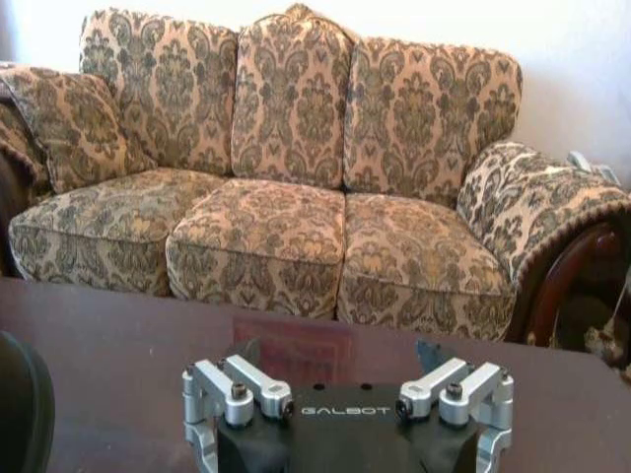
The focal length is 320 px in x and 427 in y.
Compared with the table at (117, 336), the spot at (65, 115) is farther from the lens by 25.5 in.
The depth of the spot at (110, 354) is 20.4 in.
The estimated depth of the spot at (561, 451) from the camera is 17.4 in.
